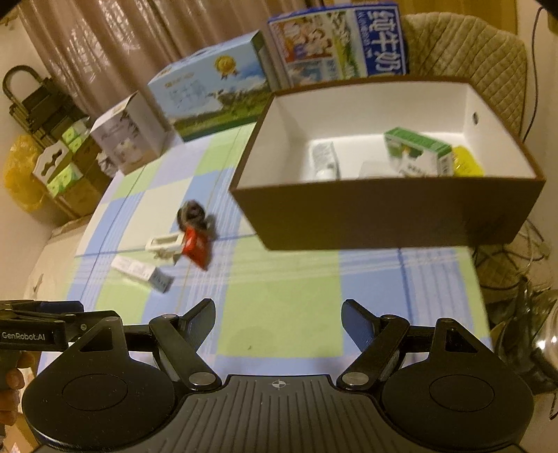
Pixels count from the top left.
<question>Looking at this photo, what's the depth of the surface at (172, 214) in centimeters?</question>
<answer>47.6 centimetres</answer>
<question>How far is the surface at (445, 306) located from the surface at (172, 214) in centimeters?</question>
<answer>47.1 centimetres</answer>
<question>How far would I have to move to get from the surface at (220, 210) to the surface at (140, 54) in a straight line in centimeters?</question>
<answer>148.1 centimetres</answer>
